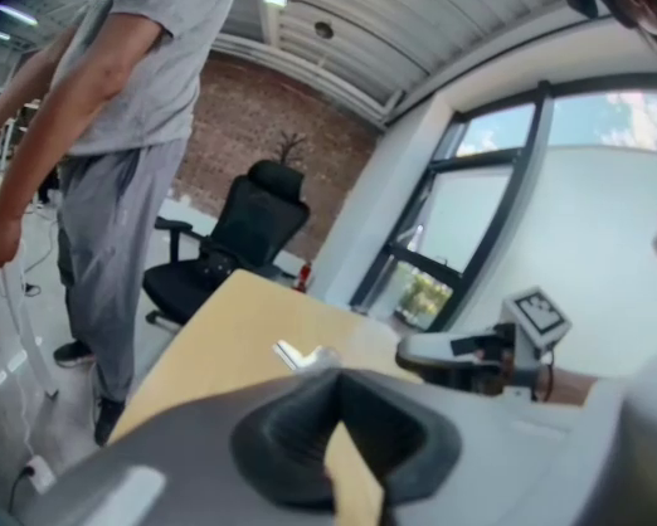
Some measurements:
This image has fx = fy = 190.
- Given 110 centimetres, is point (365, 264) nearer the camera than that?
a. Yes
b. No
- b.
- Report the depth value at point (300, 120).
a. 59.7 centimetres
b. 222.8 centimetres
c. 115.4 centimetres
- b.
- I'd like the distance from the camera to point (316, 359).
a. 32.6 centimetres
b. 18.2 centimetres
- a.
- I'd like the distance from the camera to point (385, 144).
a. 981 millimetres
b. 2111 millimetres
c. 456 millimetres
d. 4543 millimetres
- b.
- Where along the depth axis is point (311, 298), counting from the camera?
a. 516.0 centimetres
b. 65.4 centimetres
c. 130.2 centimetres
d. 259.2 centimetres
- b.
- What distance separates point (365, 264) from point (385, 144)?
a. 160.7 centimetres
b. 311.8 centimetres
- a.
